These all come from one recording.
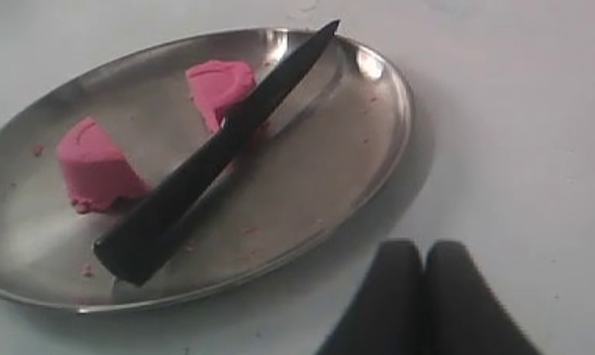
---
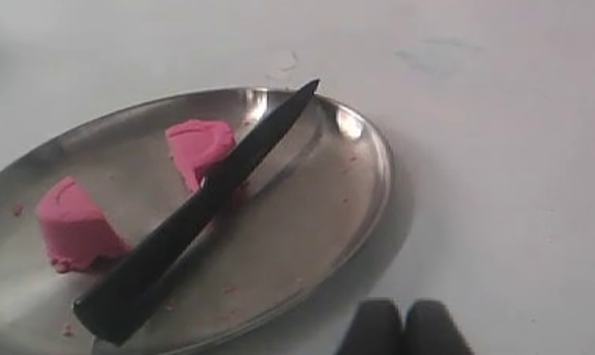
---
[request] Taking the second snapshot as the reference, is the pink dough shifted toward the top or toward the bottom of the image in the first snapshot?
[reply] toward the top
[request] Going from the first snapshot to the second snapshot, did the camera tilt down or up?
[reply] up
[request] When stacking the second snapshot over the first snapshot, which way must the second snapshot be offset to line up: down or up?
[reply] up
